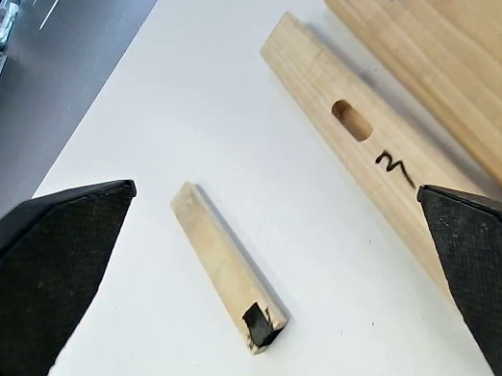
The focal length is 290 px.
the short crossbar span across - 2.7 centimetres
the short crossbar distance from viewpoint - 18.6 centimetres
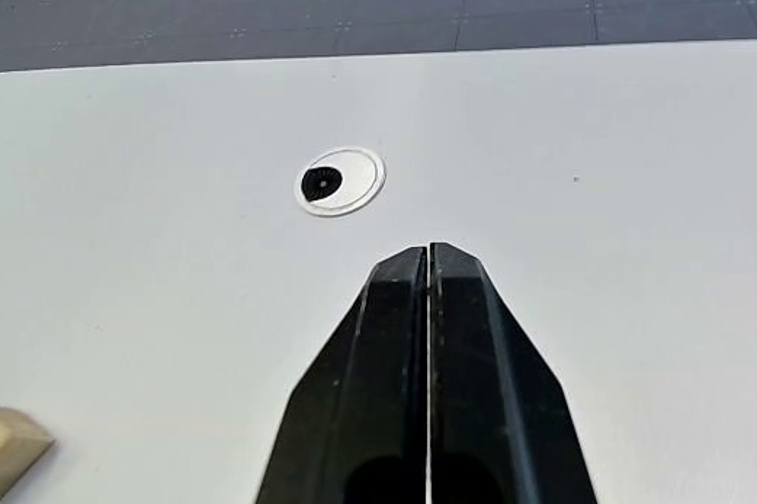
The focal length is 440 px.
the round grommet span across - 6.1 centimetres
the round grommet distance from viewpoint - 29.1 centimetres
